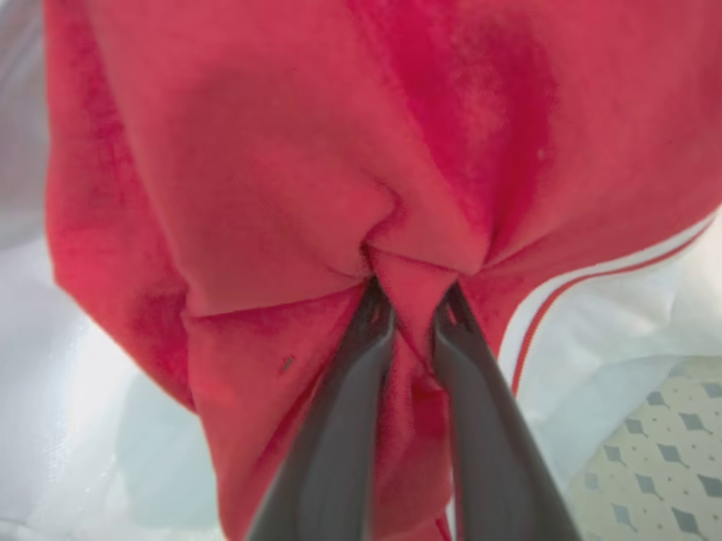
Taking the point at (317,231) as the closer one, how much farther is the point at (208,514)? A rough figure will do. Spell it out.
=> Six centimetres
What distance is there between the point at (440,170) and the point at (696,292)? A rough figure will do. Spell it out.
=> Ten centimetres
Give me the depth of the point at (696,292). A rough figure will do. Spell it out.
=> Ten centimetres
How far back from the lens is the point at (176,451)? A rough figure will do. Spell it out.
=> Fourteen centimetres
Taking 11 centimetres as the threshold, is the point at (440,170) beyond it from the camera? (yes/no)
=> No
